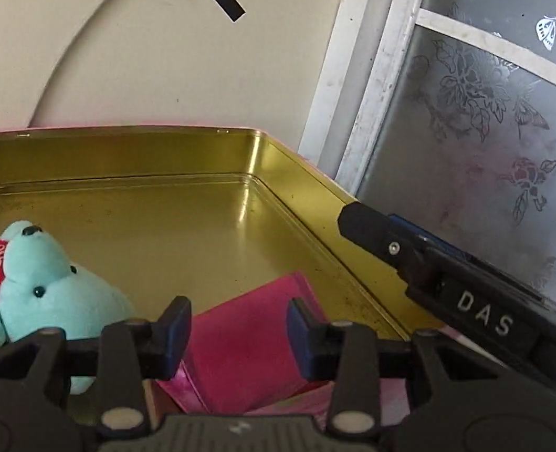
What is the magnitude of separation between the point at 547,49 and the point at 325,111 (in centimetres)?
31.0

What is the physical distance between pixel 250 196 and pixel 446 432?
15.19 inches

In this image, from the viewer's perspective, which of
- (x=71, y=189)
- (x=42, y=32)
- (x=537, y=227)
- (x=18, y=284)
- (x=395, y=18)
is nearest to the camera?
(x=18, y=284)

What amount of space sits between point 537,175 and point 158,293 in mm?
408

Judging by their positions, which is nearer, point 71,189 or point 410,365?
point 410,365

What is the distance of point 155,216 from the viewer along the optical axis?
35.4 cm

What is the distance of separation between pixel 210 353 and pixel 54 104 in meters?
0.281

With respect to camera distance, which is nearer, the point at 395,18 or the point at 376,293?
the point at 376,293

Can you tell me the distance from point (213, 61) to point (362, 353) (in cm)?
38.8

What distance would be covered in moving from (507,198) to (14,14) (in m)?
0.539

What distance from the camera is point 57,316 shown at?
0.525 feet

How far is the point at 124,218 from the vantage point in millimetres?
338

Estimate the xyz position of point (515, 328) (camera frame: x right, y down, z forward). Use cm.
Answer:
(7.9, 3.4, 10.9)

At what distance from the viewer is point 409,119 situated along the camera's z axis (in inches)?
19.30

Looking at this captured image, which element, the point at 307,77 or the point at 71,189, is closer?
the point at 71,189

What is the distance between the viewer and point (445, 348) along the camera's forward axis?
3.55 inches

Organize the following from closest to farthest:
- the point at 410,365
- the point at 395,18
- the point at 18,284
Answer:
1. the point at 410,365
2. the point at 18,284
3. the point at 395,18

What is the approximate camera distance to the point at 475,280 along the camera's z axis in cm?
12.0

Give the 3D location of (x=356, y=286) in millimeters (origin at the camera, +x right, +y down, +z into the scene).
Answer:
(66, 50, 323)

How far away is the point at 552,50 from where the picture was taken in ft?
1.053

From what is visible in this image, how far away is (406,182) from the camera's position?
1.690 ft

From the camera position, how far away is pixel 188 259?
316 mm

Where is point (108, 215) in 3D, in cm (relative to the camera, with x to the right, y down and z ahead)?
(-15.4, -0.9, 33.5)
